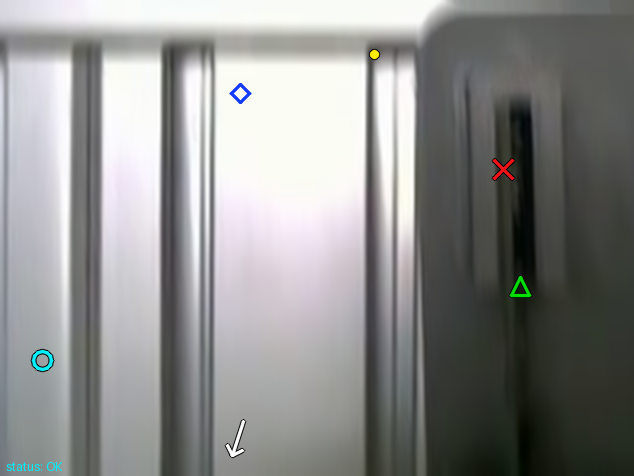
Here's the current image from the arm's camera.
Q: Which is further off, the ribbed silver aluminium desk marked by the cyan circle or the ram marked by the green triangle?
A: The ribbed silver aluminium desk is the farther one.
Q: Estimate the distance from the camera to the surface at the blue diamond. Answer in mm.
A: I'd say 189 millimetres.
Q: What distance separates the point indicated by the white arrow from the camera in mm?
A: I'd say 195 millimetres.
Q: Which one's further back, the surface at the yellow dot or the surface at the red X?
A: The surface at the yellow dot, it's more distant.
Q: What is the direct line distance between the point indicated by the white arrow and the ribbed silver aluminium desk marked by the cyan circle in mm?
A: I'd say 41 millimetres.
